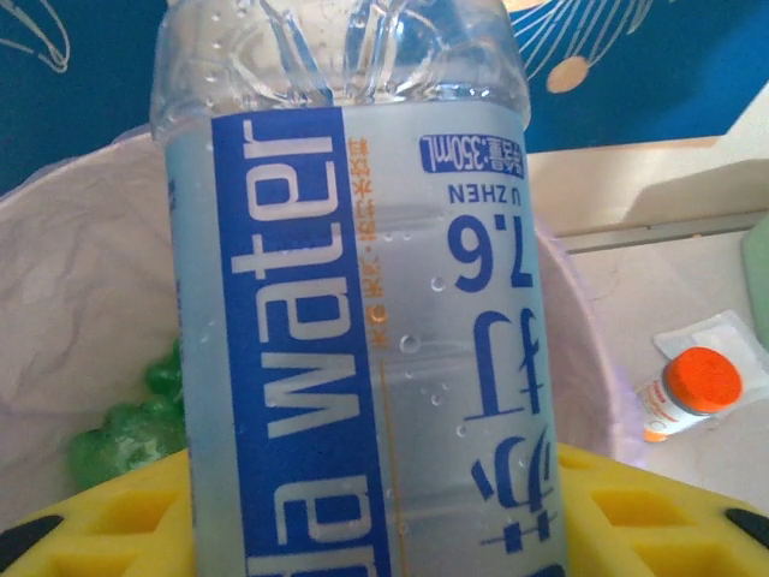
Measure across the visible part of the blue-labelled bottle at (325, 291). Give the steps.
Actual span: about 4.6 cm
Endpoints: (181, 304), (537, 274)
Apparent span = sqrt((537 - 181)^2 + (304 - 274)^2) = 357 px
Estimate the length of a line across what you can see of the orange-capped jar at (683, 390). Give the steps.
Actual span: about 5.2 cm
Endpoints: (670, 363), (699, 420)
Apparent span = sqrt((699 - 670)^2 + (420 - 363)^2) = 64 px
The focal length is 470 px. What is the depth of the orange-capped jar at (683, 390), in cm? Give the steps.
Depth = focal length * actual span / apparent span = 470 * 5.2 / 64 = 38.2 cm
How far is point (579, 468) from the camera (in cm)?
7.7
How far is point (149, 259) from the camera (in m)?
0.268
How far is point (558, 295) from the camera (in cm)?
19.4
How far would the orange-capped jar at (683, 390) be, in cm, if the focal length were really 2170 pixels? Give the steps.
Depth = focal length * actual span / apparent span = 2170 * 5.2 / 64 = 176.3 cm
